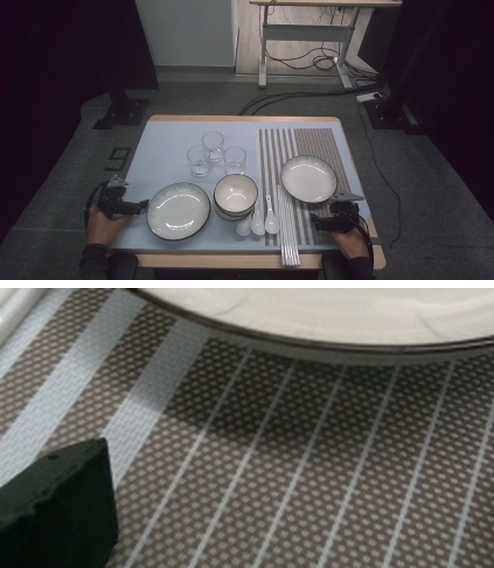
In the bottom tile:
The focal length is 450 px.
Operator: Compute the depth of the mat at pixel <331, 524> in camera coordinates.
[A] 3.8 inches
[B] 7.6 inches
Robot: A
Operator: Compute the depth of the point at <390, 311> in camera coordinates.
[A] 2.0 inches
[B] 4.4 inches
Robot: B
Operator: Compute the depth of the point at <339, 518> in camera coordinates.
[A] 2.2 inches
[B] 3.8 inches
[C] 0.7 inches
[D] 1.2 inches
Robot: B
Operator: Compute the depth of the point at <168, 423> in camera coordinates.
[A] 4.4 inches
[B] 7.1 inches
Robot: A
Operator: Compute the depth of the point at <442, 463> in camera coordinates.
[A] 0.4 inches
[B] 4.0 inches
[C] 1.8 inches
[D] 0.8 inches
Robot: B
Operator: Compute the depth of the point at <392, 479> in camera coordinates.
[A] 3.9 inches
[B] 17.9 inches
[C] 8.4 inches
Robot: A
